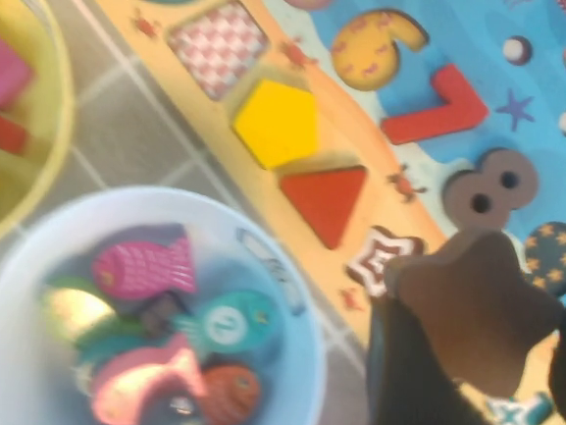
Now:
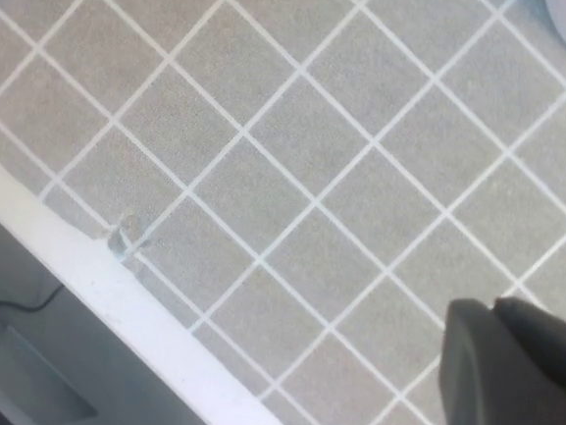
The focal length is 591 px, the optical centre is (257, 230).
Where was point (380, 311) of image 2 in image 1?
out of view
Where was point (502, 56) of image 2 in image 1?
out of view
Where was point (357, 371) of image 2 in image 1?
out of view
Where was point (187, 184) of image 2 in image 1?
out of view
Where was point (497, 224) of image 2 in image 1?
out of view
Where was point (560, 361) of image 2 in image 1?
on the gripper
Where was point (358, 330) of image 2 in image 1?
out of view
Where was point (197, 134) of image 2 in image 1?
out of view
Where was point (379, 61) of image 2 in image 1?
out of view
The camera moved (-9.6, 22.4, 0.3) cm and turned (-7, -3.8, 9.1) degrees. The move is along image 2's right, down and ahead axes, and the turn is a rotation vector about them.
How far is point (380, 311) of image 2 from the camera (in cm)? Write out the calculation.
Match in image 1: out of view, so can't triangulate
Estimated depth ≈ 27.9 cm
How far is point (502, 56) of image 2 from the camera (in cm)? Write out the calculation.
Match in image 1: out of view, so can't triangulate
Estimated depth ≈ 26.8 cm
